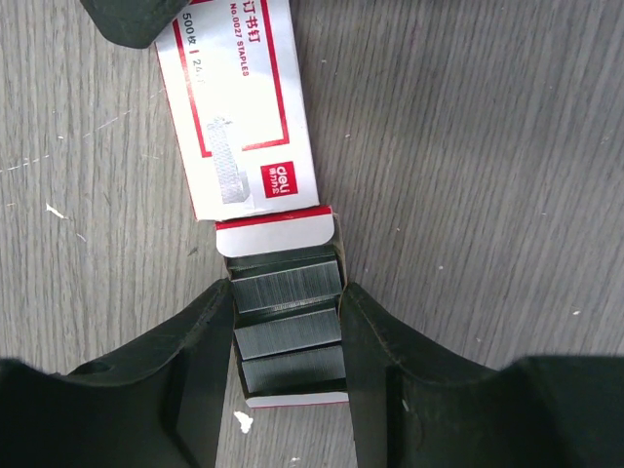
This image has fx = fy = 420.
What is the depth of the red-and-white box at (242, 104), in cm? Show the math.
True size: about 3.8 cm
Edges: (172, 115), (302, 96)
Apparent size = sqrt((302 - 172)^2 + (115 - 96)^2) = 131 px
Distance = focal length * true size / apparent size = 420 * 3.8 / 131 = 12.2 cm
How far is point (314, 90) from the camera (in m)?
0.131
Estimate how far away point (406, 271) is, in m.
0.147
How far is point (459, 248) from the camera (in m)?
0.144
